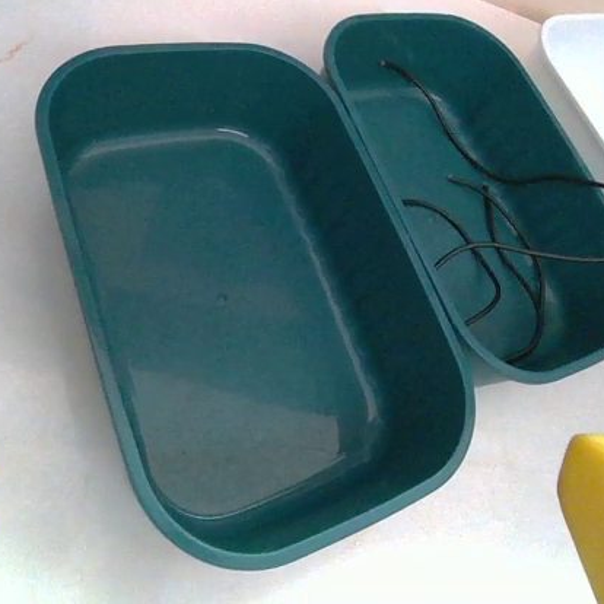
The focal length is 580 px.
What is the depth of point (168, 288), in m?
0.30
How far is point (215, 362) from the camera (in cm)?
29.6
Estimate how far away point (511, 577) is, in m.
0.30
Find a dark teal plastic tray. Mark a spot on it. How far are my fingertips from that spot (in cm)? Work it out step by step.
Where the fingertips would meet: at (271, 466), depth ≈ 9.4 cm
Dark teal plastic tray: at (279, 352), depth ≈ 31.0 cm
Ahead = object depth − fingertip depth = 31.0 − 9.4 = 21.6 cm
Right of the fingertips ≈ 0.8 cm
Down from the fingertips ≈ 1.9 cm
Distance = √(ahead² + right² + down²) = √(21.6² + 0.8² + 1.9²) = 21.7 cm
